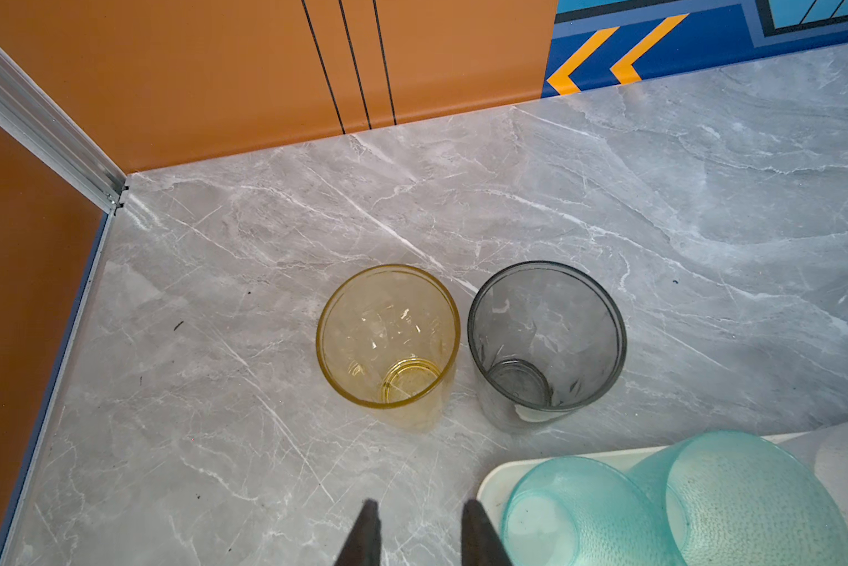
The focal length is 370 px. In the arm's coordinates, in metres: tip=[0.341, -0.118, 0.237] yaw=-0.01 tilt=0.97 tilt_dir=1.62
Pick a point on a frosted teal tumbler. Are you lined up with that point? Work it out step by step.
Frosted teal tumbler: pixel (754, 520)
Where the gripper would land if it went straight down: (443, 527)
Error right in the picture ≈ 0.149 m
Error up in the picture ≈ 0.000 m
Picture right, in the arm's axes = (cos(yaw), sin(yaw)) = (cos(-0.01), sin(-0.01)) = (1.000, -0.010)
Picture up, in the arm's axes = (-sin(yaw), cos(yaw)) = (0.010, 1.000)
Move = error right × picture right + error up × picture up = 0.149 × (1.000, -0.010) + 0.000 × (0.010, 1.000) = (0.149, -0.001) m
Goal = tip + move = (0.341, -0.118) + (0.149, -0.001) = (0.490, -0.119) m
Distance to move = √(0.149² + (-0.001)²) = 0.149 m
Lined up (within 0.02 m)? 0.149 ≥ 0.02, so no
